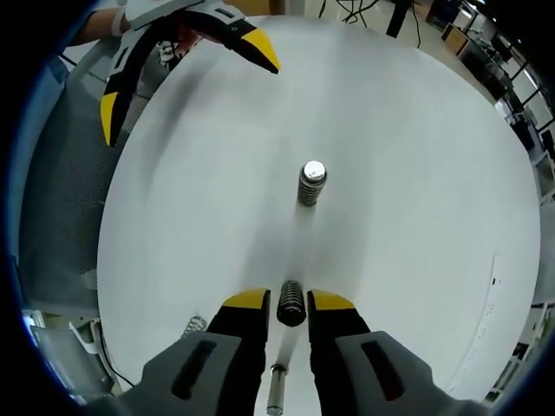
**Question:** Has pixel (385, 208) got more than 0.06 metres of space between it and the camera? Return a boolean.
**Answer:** true

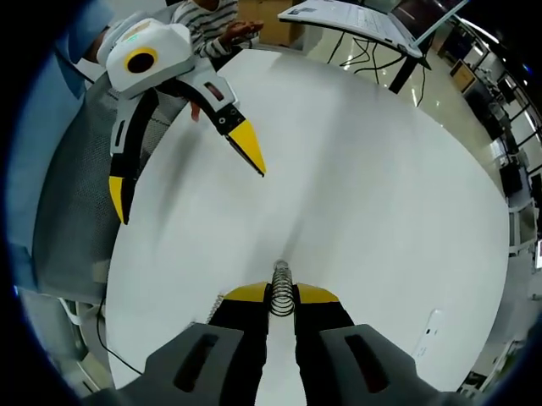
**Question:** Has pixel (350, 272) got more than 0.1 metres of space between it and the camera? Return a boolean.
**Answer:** true

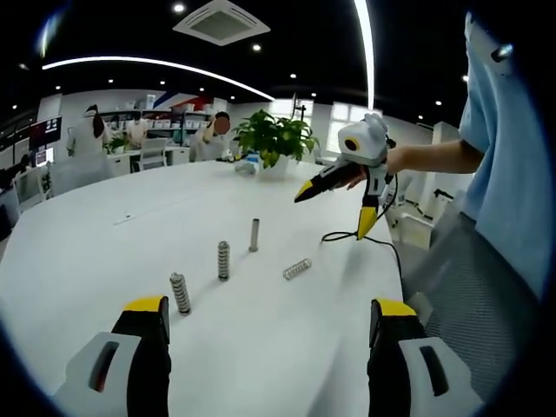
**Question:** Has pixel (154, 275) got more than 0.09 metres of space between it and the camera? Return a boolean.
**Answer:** true

